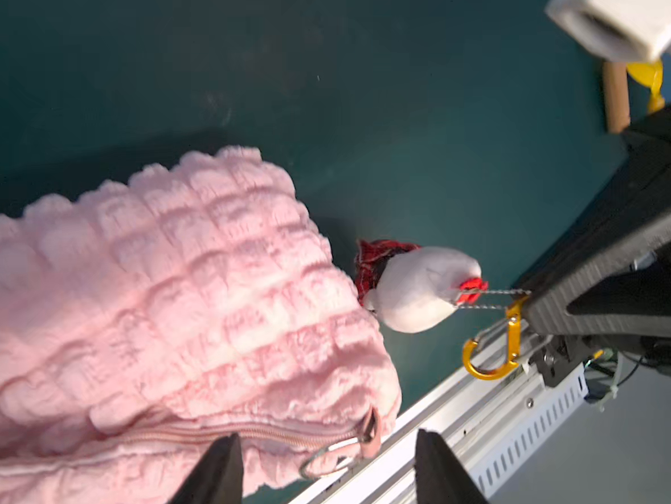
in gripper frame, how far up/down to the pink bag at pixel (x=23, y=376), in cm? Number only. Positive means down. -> 3.4
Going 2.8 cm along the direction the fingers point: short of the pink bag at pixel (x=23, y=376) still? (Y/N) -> Y
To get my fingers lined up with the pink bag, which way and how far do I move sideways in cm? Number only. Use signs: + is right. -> -12.3
